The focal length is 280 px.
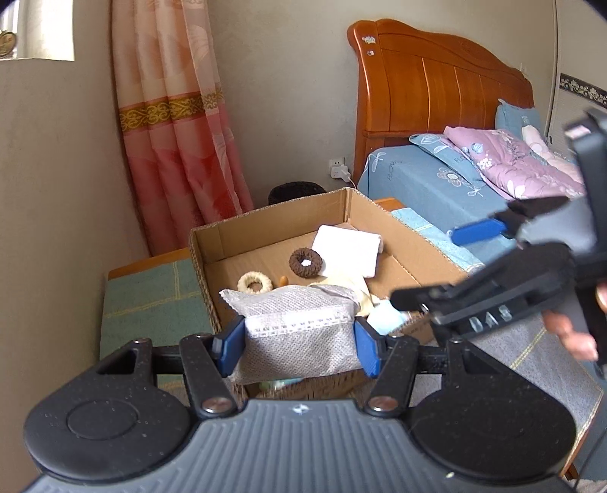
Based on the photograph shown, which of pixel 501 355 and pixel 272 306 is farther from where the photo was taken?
pixel 501 355

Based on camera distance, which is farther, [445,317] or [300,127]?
[300,127]

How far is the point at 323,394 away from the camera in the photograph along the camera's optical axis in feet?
0.720

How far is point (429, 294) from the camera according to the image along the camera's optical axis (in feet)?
0.503

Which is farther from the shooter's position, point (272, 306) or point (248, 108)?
point (248, 108)

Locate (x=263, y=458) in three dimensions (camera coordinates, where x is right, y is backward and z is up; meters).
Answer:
(-0.007, -0.043, -0.039)

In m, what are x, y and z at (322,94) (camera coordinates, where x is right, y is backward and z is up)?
(0.096, -1.140, 0.726)

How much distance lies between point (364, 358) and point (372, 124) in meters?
1.196

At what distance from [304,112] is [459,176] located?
2.369 ft

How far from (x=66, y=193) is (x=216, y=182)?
53.1cm

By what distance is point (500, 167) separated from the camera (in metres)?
0.851

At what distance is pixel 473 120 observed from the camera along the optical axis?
1288mm

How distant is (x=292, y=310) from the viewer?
0.144 meters

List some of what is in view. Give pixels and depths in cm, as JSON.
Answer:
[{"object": "grey woven cloth pouch", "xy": [300, 326], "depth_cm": 13.9}, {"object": "cardboard box", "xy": [266, 224], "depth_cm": 40.1}, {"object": "checked cloth", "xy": [152, 300], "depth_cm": 34.6}, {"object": "bed", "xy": [453, 183], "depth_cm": 92.1}]

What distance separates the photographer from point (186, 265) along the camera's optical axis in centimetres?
40.3

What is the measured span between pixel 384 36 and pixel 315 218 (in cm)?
113.0

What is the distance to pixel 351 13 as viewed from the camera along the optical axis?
93.0cm

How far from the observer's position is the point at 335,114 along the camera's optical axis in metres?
1.222
